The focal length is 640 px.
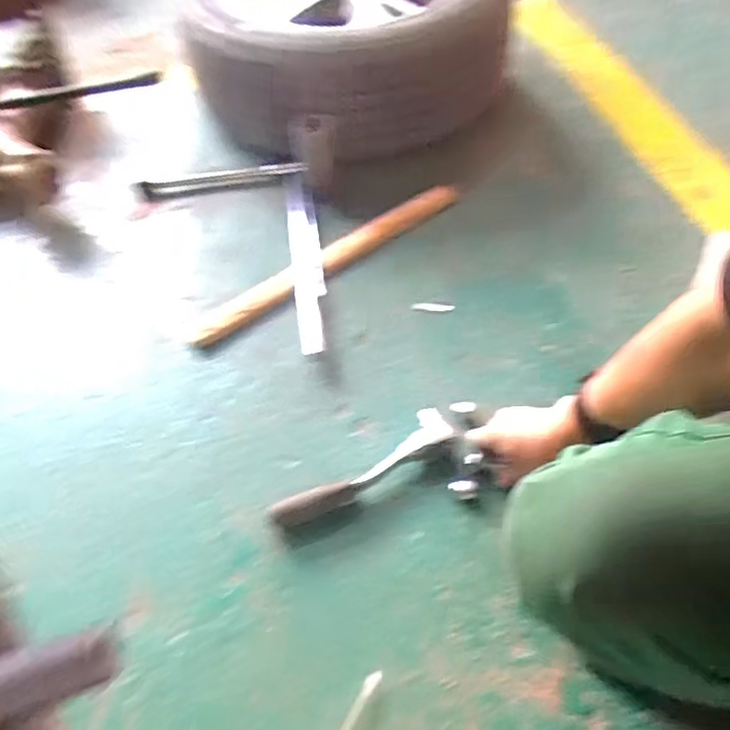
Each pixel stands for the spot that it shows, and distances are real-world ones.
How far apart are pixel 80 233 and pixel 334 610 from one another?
78.7 cm

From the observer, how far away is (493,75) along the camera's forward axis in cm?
117.8

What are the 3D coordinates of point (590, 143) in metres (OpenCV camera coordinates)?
(0.436, -0.425, 1.276)

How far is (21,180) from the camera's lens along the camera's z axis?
3.391 feet

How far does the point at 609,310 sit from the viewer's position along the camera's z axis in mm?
931

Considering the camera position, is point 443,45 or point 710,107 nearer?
point 443,45

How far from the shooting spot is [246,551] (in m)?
0.731

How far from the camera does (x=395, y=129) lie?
1.144m

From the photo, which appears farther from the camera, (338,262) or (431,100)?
(431,100)

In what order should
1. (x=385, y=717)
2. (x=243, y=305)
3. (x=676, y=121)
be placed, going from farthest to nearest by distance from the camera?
(x=676, y=121) → (x=243, y=305) → (x=385, y=717)

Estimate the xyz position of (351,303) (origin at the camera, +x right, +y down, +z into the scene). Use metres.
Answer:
(-0.020, -0.087, 0.938)

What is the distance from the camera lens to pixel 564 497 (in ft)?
1.150

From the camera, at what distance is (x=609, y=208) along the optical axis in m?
1.225

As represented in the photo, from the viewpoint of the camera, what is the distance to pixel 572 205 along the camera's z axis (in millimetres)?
1232

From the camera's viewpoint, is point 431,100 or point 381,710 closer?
point 381,710

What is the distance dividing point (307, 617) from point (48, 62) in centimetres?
115.5

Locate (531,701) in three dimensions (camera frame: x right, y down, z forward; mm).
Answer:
(163, 328, 602)

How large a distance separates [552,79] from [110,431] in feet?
3.424

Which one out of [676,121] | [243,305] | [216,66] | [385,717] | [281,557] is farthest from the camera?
[676,121]

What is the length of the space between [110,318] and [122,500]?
0.324m

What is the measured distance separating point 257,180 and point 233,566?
2.290 ft

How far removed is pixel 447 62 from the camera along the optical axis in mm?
1118

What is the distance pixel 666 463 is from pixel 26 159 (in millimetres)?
1054
